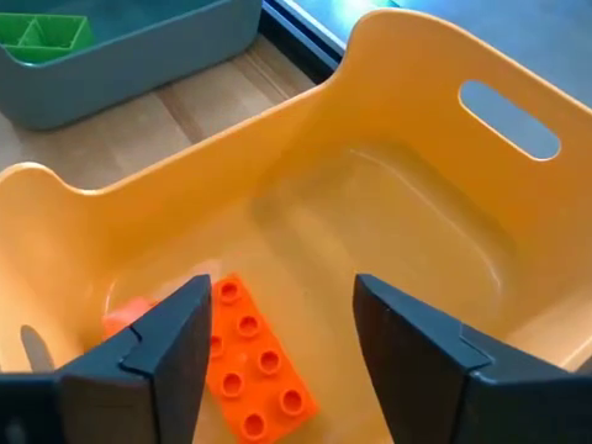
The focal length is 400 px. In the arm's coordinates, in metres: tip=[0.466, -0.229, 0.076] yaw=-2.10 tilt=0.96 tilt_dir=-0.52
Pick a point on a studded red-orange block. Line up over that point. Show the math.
Studded red-orange block: at (257, 358)
Where the gripper would land: (279, 350)
Gap right in the image ≈ -0.008 m
Gap up in the image ≈ -0.004 m
Image right, in the arm's axes = (cos(yaw), sin(yaw)) = (cos(-2.10), sin(-2.10)) = (-0.505, -0.863)
Image up, in the arm's axes = (-sin(yaw), cos(yaw)) = (0.863, -0.505)
Move = gap right · image right + gap up · image up = -0.008 · (-0.505, -0.863) + (-0.004) · (0.863, -0.505) = (0.001, 0.009) m
Target = tip + move = (0.466, -0.229) + (0.001, 0.009) = (0.467, -0.220) m
Distance to move = √(0.001² + 0.009²) = 0.009 m
Lined up to begin with (within 0.02 m)? 0.009 < 0.02, so yes
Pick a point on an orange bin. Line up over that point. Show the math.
Orange bin: at (427, 234)
Where the gripper would land: (279, 350)
Gap right in the image ≈ 0.080 m
Gap up in the image ≈ 0.065 m
Image right, in the arm's axes = (cos(yaw), sin(yaw)) = (cos(-2.10), sin(-2.10)) = (-0.505, -0.863)
Image up, in the arm's axes = (-sin(yaw), cos(yaw)) = (0.863, -0.505)
Move = gap right · image right + gap up · image up = 0.080 · (-0.505, -0.863) + 0.065 · (0.863, -0.505) = (0.016, -0.102) m
Target = tip + move = (0.466, -0.229) + (0.016, -0.102) = (0.482, -0.331) m
Distance to move = √(0.016² + (-0.102)²) = 0.103 m
Lined up to begin with (within 0.02 m)? 0.103 ≥ 0.02, so no
